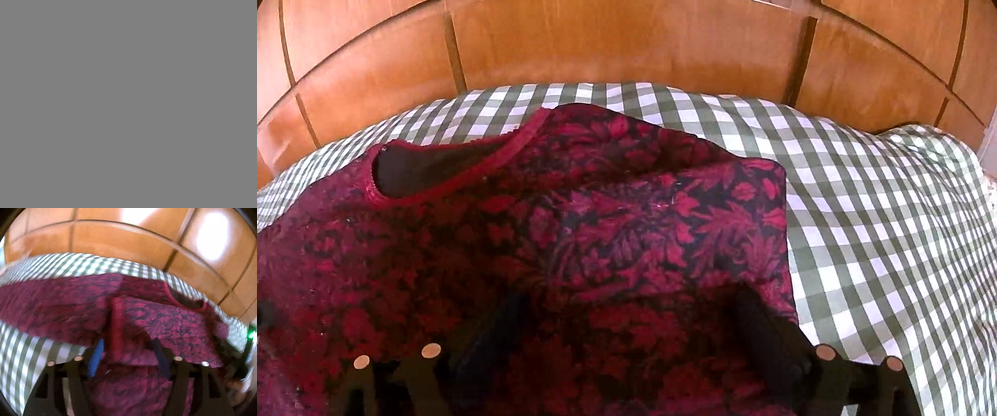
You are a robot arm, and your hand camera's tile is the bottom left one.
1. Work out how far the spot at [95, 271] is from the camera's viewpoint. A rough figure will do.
23 centimeters.
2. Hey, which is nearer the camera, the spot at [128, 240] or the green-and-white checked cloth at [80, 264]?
The green-and-white checked cloth at [80, 264].
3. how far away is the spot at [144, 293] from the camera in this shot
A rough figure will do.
19 centimeters.
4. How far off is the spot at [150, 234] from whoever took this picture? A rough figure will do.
25 centimeters.
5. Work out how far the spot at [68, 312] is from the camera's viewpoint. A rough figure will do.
13 centimeters.
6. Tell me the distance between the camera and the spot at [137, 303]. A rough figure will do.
15 centimeters.
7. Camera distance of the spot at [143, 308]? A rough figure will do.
15 centimeters.
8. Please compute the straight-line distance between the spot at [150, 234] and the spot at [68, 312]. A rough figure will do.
33 centimeters.
